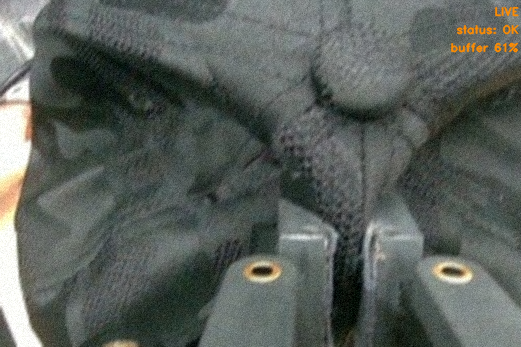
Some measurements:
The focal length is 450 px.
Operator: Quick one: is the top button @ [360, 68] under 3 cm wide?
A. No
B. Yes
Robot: B. Yes
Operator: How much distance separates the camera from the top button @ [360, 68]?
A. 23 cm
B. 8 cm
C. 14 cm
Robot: B. 8 cm
